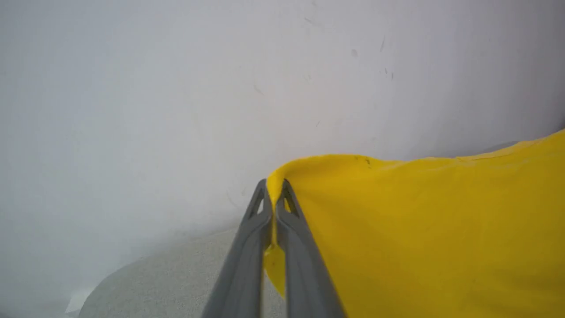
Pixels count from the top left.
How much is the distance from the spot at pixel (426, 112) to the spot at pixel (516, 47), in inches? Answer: approximately 11.5 inches
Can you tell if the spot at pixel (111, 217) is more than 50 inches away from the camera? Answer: nope
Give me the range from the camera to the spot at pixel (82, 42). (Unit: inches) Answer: approximately 12.6 inches
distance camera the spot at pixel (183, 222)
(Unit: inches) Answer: approximately 21.7 inches
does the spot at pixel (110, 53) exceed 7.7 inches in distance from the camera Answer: yep
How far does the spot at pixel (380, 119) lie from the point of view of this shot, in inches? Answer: approximately 21.0 inches
